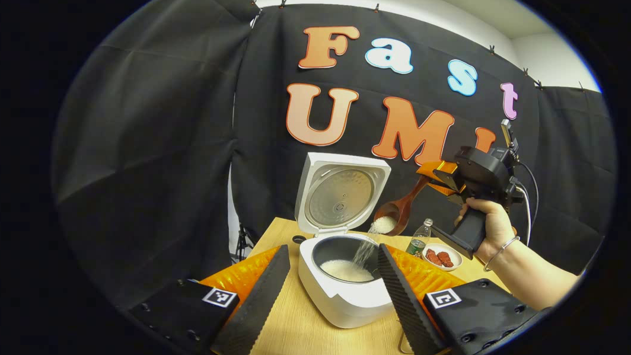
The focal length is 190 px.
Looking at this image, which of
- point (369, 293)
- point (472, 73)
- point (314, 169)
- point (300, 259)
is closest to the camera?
point (369, 293)

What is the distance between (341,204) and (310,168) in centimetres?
16.2

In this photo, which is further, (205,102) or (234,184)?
(234,184)

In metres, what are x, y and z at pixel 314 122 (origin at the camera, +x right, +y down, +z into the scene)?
(-0.010, -0.284, 0.831)

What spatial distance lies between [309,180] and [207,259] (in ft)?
2.957

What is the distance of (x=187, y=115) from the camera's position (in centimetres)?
58.1

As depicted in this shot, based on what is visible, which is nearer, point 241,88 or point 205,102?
point 205,102

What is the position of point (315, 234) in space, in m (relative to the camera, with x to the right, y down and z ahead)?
(-0.003, 0.181, 0.505)

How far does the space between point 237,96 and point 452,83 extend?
109.8cm

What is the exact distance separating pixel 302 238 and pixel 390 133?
0.642 metres

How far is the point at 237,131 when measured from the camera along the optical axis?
2.956 ft

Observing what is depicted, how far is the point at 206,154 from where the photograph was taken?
2.509 feet

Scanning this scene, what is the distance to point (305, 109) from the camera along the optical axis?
0.820 m

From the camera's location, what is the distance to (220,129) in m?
0.816

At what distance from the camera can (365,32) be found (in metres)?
0.654

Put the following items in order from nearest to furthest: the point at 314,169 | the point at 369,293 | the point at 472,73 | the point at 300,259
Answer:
the point at 369,293
the point at 314,169
the point at 300,259
the point at 472,73

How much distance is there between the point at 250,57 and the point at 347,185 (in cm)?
89.6

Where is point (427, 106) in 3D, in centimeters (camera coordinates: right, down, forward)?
(51.6, -37.3, 71.3)

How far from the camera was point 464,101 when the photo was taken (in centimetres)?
66.1

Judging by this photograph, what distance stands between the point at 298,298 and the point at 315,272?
15.4 centimetres

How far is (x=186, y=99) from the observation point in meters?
0.546

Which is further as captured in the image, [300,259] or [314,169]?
[300,259]

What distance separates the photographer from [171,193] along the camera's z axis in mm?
581
